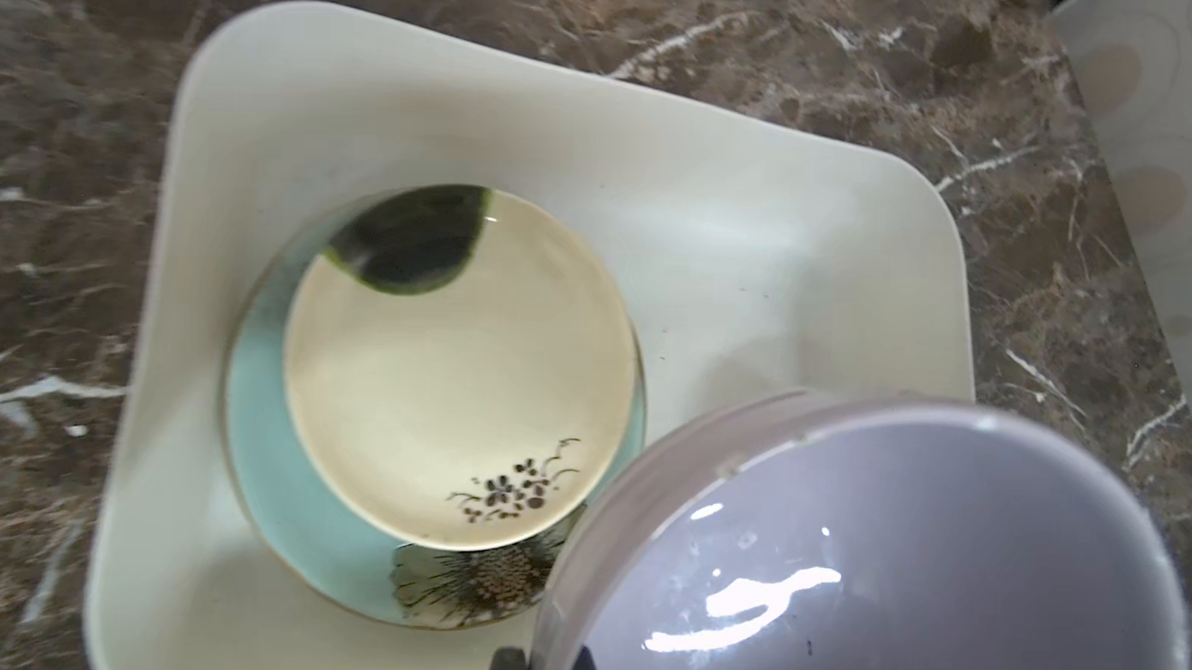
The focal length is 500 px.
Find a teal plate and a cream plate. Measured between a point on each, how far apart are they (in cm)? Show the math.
Teal plate: pixel (402, 584), depth ≈ 23.1 cm
Cream plate: pixel (462, 344), depth ≈ 23.8 cm
Gap in the image plane ≈ 10.7 cm
Depth gap = 23.8 - 23.1 = 0.7 cm
Total distance = √(gap in the image plane² + depth gap²) = √(10.7² + 0.7²) = 10.7 cm
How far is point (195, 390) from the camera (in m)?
0.20
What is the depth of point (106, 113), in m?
0.24
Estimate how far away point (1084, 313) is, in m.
0.40
